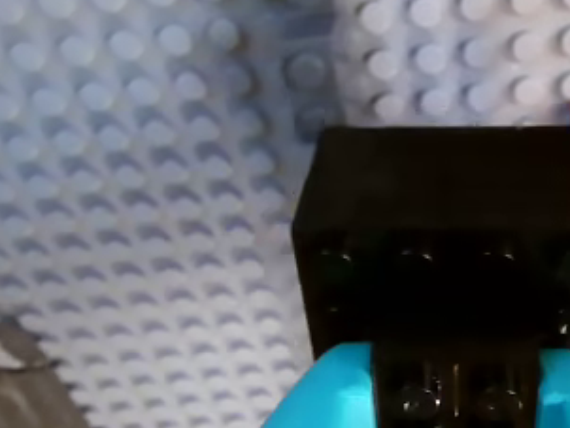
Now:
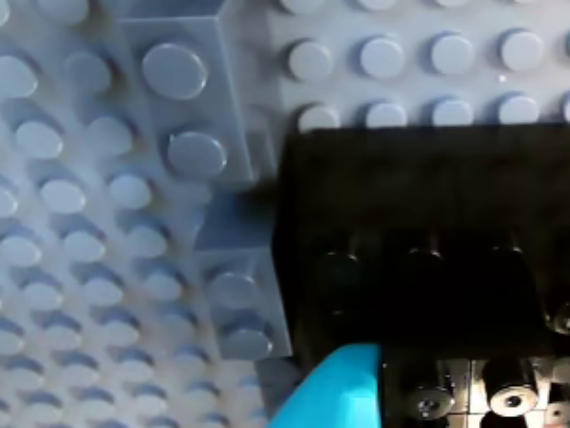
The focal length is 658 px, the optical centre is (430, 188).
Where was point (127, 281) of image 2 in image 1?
[257, 227]
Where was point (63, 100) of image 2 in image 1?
[220, 99]
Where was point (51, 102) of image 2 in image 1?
[212, 101]
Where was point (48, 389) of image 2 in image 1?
[200, 313]
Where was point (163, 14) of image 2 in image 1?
[299, 38]
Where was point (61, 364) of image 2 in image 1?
[210, 293]
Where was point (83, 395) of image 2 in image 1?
[224, 317]
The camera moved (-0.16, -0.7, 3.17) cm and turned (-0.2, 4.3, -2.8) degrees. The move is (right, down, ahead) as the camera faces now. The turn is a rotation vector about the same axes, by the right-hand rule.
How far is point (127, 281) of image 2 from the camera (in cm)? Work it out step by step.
Match in image 1: (257, 227)
Lens distortion: small
Corrected for the turn = (257, 227) rotated by (0.2, -4.3, 2.8) degrees = (201, 216)
Disparity in x = 201 − 127 = 74 px
Pixels from centre = 201 − 430 = -229 px
Depth = (focal length × move right − pixels from centre × move ahead) / disparity = (658 × (-0.16) − (-229) × 3.17) / 74 = (-105.28 − (-725.93)) / 74 = 620.65 / 74 = 8.4 cm
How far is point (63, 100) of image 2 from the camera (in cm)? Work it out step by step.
Match in image 1: (220, 99)
Lens distortion: small
Corrected for the turn = (220, 99) rotated by (0.2, -4.3, 2.8) degrees = (169, 83)
Disparity in x = 169 − 63 = 106 px
Pixels from centre = 169 − 430 = -261 px
Depth = (focal length × move right − pixels from centre × move ahead) / disparity = (658 × (-0.16) − (-261) × 3.17) / 106 = (-105.28 − (-827.37)) / 106 = 722.09 / 106 = 6.8 cm
